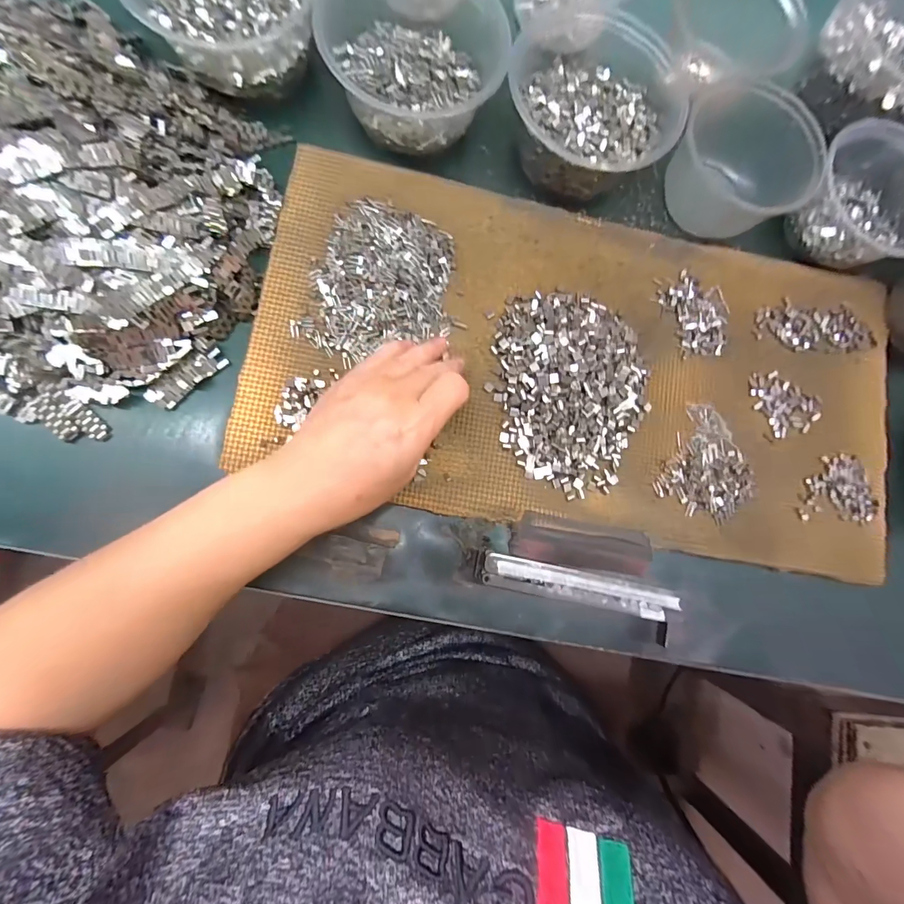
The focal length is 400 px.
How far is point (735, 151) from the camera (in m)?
0.309
